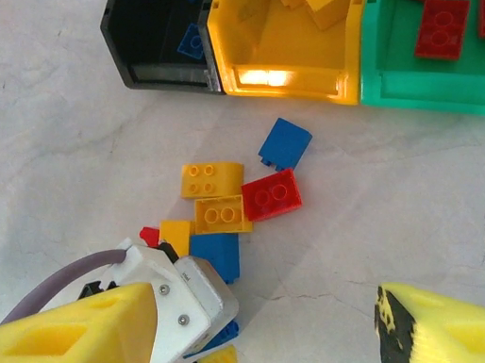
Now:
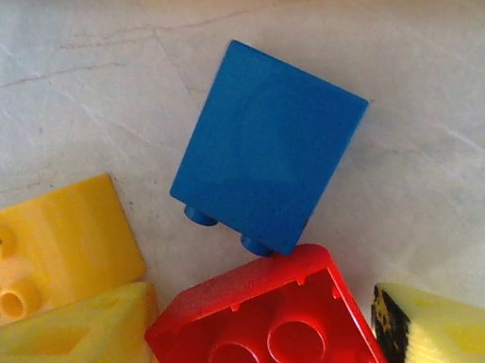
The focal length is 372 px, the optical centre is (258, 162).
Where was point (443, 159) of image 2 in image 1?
[332, 152]
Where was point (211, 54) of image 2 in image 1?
[274, 123]
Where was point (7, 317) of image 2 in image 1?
[204, 186]
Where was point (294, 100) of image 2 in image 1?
[291, 130]
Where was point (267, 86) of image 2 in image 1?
[286, 127]
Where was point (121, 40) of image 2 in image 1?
[250, 118]
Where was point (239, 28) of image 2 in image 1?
[282, 117]
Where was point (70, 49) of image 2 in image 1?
[234, 119]
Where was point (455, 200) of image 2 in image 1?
[335, 163]
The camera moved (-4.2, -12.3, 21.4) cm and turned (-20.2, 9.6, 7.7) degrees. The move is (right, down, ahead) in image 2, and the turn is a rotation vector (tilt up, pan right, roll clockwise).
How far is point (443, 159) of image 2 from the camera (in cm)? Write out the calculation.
Match in image 1: (332, 152)
Lens distortion: small
With the camera's turn undone = (332, 152) rotated by (20.2, -9.6, -7.7) degrees = (260, 9)
Shift in x = 260 - 443 = -183 px
Pixels from centre = 260 - 258 = 2 px
Depth = (focal length × move right - pixels from centre × move ahead) / shift = (372 × (-4.2) - 2 × 21.4) / (-183) = (-1562.4 - 42.8) / (-183) = -1605.2 / (-183) = 8.8 cm
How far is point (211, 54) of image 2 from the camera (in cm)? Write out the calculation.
Match in image 1: (274, 123)
Lens distortion: small
With the camera's turn undone = (274, 123) rotated by (20.2, -9.6, -7.7) degrees = (194, -19)
Shift in y = -19 - 54 = -73 px
Pixels from centre = -19 - 162 = -181 px
Depth = (focal length × move down - pixels from centre × move ahead) / shift = (372 × (-12.3) - (-181) × 21.4) / (-73) = (-4575.6 - (-3873.4)) / (-73) = -702.2 / (-73) = 9.6 cm
